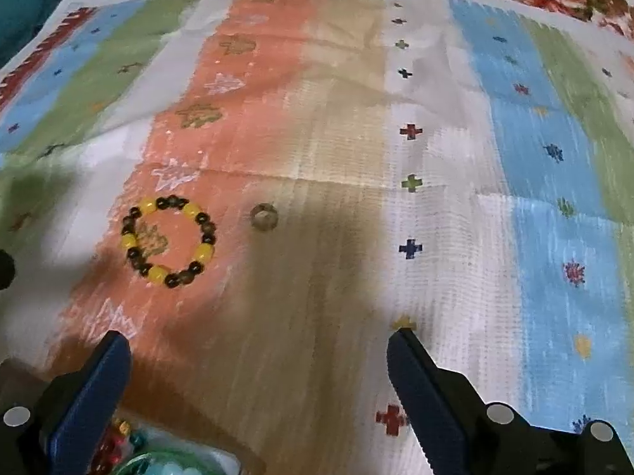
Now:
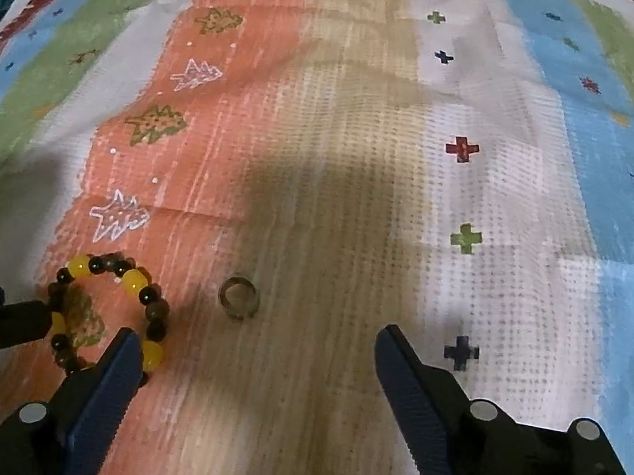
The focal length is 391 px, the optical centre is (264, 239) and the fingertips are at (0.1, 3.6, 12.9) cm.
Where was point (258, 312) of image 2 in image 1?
[277, 226]
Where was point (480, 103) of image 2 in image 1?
[428, 103]
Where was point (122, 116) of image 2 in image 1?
[171, 110]
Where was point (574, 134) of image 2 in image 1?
[499, 122]
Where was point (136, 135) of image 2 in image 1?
[186, 121]
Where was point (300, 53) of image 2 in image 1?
[300, 70]
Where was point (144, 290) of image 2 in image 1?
[199, 214]
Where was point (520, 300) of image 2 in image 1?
[449, 215]
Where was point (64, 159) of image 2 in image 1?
[127, 139]
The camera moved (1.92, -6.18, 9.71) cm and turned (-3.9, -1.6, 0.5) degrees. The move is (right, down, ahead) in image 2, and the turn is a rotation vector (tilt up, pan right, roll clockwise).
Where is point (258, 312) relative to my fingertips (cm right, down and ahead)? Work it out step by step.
In image 1: (277, 226)
Lens distortion: small
Corrected for the turn = (277, 226) rotated by (3.9, 1.6, -0.5) degrees = (288, 199)
Parallax in y = 199 - 312 = -113 px
Pixels from centre = 199 - 239 = -40 px
Depth = (focal length · move down - pixels from centre · move ahead) / parallax = (391 · (-6.18) - (-40) · 9.71) / (-113) = (-2416.38 - (-388.4)) / (-113) = -2027.98 / (-113) = 17.9 cm
Right of the camera = (x - centre x) · depth / focal length = (258 - 264) · 17.9 / 391 = -0.3 cm
Down from the camera = (y - centre y) · depth / focal length = (312 - 239) · 17.9 / 391 = 3.3 cm
Offset = (right, down, depth) - fingertips = (-0.3, 3.3, 17.9) - (0.1, 3.6, 12.9) = (-0.4, -0.3, 5.0) cm
Between the fingers? no
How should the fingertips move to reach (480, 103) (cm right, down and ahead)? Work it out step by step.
In image 1: (428, 103)
Lens distortion: too large to triangulate
Depth ≈ 21.7 cm
Right of the camera ≈ 14.1 cm
Down from the camera ≈ -8.9 cm
Offset = (right, down, depth) - fingertips = (14.1, -8.9, 21.7) - (0.1, 3.6, 12.9) = (14.0, -12.5, 8.8) cm
Between the fingers? no
